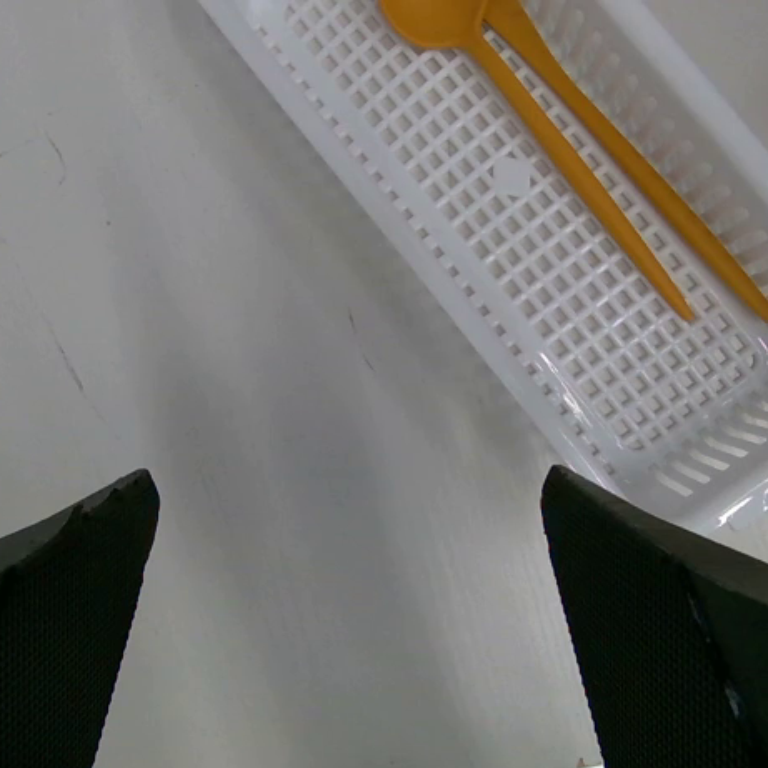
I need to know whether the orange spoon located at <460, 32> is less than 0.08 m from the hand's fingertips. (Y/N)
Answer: N
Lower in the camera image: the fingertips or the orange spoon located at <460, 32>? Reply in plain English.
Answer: The fingertips are lower in the camera image.
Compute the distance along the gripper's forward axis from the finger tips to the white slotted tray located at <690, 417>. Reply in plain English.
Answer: Ignoring sideways offset, the white slotted tray located at <690, 417> is ahead of the fingertips along the approach axis by 2.6 in.
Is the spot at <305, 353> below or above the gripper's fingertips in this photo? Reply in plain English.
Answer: In the photo, the spot at <305, 353> is above the gripper's fingertips.
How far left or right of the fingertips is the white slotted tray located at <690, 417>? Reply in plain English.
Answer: The sideways correction needed to align the end effector with the white slotted tray located at <690, 417> is 5.0 in right.
